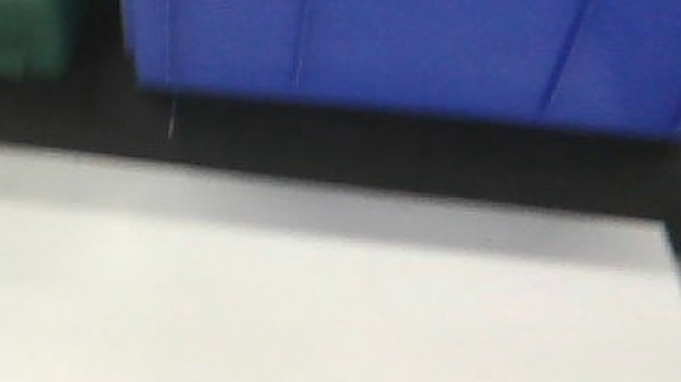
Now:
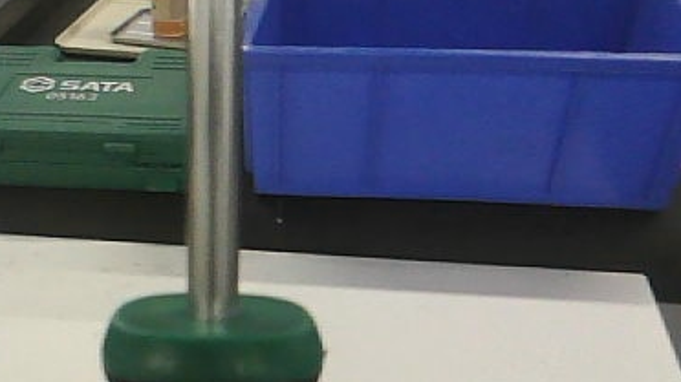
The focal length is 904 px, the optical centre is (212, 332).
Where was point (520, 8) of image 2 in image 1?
out of view
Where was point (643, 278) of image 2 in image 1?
[662, 229]
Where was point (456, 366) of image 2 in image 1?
[411, 368]
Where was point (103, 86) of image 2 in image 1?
out of view
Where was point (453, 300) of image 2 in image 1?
[409, 256]
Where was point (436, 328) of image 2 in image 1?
[385, 301]
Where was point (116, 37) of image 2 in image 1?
out of view
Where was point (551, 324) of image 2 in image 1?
[541, 301]
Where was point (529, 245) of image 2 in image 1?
[516, 174]
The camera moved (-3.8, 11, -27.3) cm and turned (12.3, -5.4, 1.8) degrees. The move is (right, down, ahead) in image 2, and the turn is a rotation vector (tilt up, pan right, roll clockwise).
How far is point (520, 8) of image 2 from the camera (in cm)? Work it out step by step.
Match in image 1: out of view, so can't triangulate
Depth ≈ 114.5 cm
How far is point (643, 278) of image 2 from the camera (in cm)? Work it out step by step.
Match in image 1: (662, 229)
Lens distortion: small
Corrected for the turn = (662, 229) rotated by (-12.3, 5.4, -1.8) degrees = (772, 407)
Disparity in x = 772 − 643 = 129 px
Pixels from centre = 772 − 212 = 560 px
Depth = (focal length × move right − pixels from centre × move ahead) ÷ disparity = (904 × (-3.8) − 560 × (-27.3)) ÷ 129 = (-3435.2 − (-15288)) ÷ 129 = 11852.8 ÷ 129 = 91.9 cm
